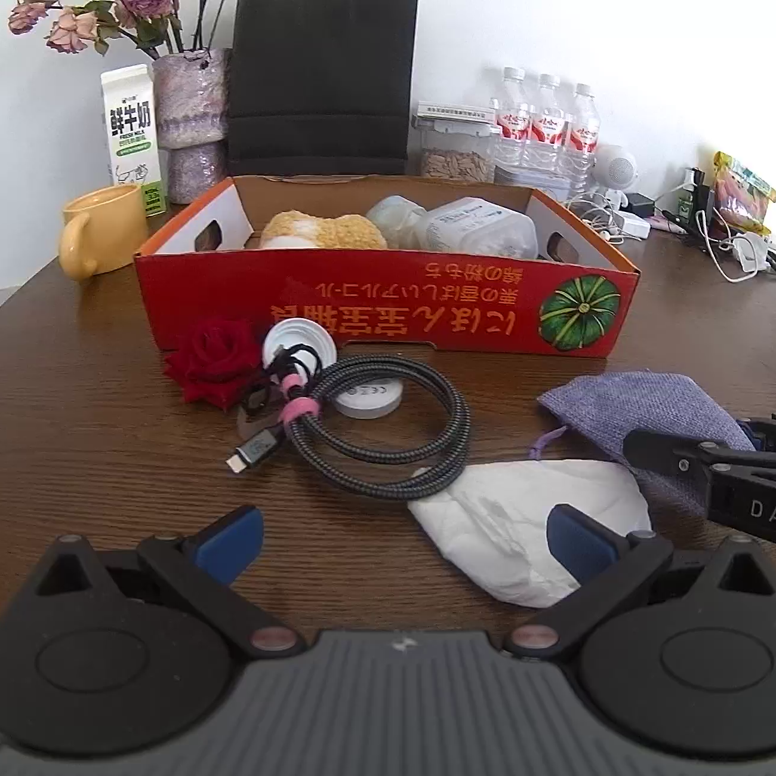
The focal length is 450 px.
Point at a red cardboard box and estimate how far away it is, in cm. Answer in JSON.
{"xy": [565, 302], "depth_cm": 26.8}
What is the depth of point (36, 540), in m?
0.152
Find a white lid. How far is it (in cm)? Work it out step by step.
Location: (379, 397)
Endpoints: (338, 409), (402, 392)
Span in pixels = √((402 − 338)² + (409 − 392)²) = 66 px
Physical span ≈ 3.5 cm
Depth = focal length × physical span / span in pixels = 450 × 3.5 / 66 = 23.9 cm
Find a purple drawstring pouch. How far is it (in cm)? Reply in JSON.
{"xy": [609, 405], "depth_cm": 21.5}
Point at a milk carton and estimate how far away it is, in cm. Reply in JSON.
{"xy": [128, 87], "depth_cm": 39.5}
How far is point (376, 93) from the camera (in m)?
0.490
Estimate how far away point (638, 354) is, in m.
0.316
